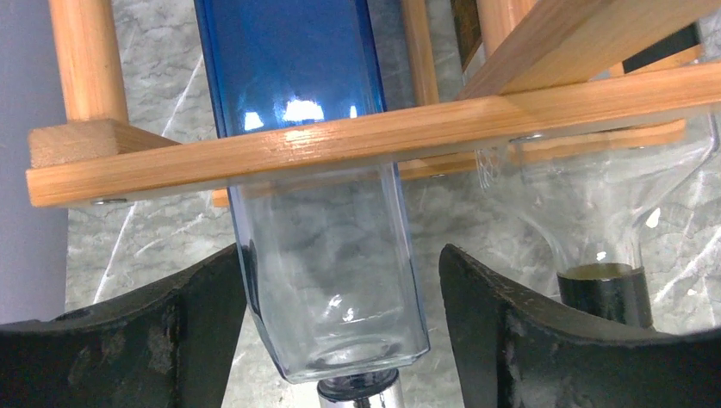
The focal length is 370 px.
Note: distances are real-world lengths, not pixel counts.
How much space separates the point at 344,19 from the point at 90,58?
0.07 m

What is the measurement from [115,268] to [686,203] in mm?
317

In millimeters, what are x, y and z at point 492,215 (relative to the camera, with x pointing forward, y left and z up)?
(200, -71, -6)

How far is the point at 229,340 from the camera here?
0.12 m

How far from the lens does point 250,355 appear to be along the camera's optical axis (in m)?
0.21

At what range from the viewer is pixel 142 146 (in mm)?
94

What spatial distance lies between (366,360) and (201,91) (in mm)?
172

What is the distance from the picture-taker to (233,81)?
11.0 cm

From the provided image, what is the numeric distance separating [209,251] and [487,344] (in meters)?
0.17

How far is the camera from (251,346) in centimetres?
20.8

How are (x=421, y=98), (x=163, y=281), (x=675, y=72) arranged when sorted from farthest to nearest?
(x=421, y=98)
(x=163, y=281)
(x=675, y=72)

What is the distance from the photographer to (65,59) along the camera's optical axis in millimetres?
88

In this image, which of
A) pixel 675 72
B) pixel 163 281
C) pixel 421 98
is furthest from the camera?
pixel 421 98

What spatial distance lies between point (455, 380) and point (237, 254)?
0.14 meters

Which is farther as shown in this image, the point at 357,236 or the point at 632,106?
the point at 357,236

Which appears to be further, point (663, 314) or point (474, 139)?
point (663, 314)

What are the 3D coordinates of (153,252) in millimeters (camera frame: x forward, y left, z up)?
(211, 118, -28)

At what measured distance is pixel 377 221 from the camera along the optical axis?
0.12 metres

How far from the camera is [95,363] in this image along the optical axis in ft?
0.20

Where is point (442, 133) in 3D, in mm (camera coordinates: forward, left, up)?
(78, -17, 15)

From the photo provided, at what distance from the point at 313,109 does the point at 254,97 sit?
1.8 cm

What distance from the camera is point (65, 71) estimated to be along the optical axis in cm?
8.8
